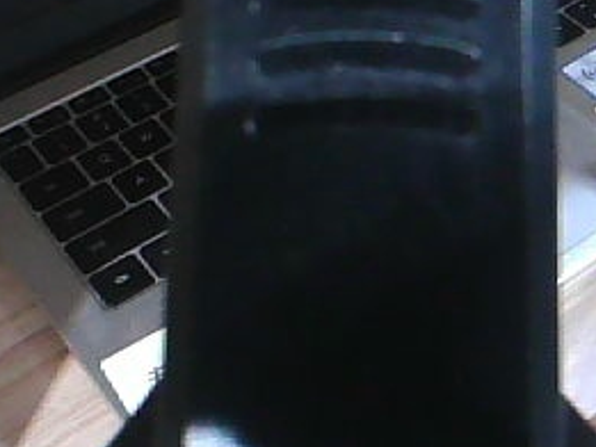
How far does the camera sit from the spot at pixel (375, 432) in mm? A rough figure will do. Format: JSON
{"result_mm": 90}
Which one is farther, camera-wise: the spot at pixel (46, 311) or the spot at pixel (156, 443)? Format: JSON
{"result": "spot at pixel (46, 311)"}
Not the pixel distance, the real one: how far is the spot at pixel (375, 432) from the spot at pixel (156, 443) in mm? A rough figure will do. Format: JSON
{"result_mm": 18}
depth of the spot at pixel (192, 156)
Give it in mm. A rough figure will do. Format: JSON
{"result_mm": 93}
